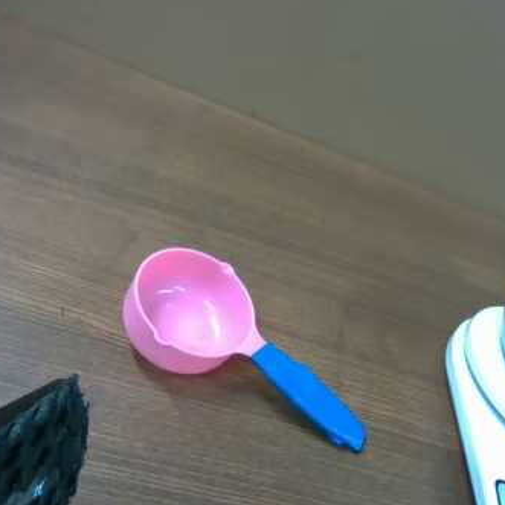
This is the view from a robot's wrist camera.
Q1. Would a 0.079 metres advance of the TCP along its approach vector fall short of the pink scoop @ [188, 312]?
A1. yes

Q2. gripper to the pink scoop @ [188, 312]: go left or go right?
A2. left

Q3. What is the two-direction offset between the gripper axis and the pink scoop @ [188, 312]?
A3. 0.084 metres left; 0.104 metres down

